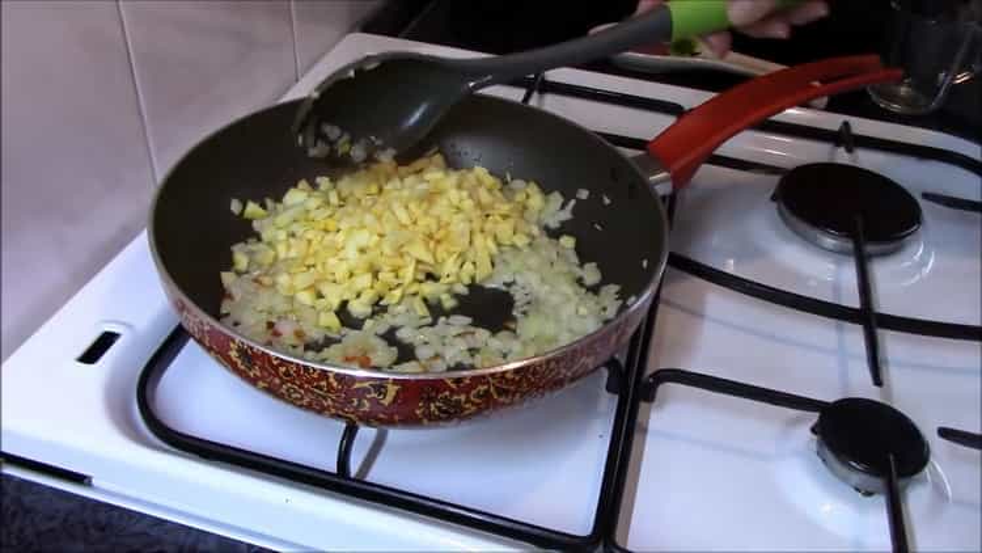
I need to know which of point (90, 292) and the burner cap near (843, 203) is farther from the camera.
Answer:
the burner cap near (843, 203)
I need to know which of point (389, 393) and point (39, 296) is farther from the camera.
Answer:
point (39, 296)
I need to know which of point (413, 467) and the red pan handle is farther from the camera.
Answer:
the red pan handle
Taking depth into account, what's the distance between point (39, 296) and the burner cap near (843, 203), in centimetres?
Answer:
approximately 44cm
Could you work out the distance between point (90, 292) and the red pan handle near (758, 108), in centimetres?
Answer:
approximately 36cm
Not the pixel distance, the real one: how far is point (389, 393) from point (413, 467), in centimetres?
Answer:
approximately 6cm
